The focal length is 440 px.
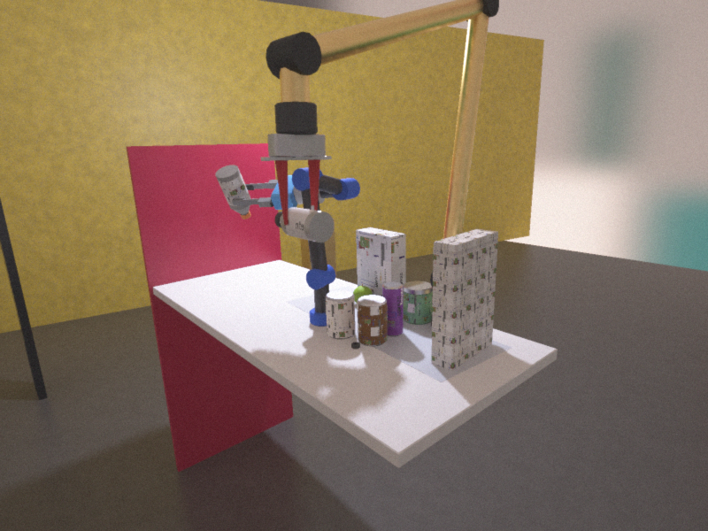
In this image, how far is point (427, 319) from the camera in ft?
3.93

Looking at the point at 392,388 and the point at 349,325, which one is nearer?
the point at 392,388

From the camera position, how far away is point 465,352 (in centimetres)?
98.2

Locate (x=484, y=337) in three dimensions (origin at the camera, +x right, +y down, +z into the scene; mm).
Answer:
(308, 170, 1040)

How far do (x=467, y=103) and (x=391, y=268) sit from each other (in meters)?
0.49

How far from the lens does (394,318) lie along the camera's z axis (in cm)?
111.6

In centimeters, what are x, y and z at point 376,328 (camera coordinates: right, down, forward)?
(5.5, 15.3, 106.7)

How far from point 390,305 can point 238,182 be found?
56.2cm

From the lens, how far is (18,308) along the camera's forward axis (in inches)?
88.51

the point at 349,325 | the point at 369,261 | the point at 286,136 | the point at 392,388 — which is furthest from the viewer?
the point at 369,261

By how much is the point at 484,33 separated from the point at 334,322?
78.7 cm

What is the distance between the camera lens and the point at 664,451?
185.1cm

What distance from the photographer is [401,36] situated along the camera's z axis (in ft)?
2.78

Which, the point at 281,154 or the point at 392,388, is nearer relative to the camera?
the point at 281,154

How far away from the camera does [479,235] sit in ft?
3.16

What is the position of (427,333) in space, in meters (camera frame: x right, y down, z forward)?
(0.190, 0.177, 1.149)

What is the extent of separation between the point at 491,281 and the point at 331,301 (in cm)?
38.8

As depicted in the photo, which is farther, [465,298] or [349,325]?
[349,325]

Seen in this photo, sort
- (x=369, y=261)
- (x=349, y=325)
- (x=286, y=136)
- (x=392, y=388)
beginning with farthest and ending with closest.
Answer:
(x=369, y=261)
(x=349, y=325)
(x=392, y=388)
(x=286, y=136)

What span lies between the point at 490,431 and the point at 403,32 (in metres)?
1.76

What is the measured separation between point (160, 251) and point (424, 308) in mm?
1008

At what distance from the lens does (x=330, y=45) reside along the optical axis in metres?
0.72

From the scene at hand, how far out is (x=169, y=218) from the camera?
5.294ft
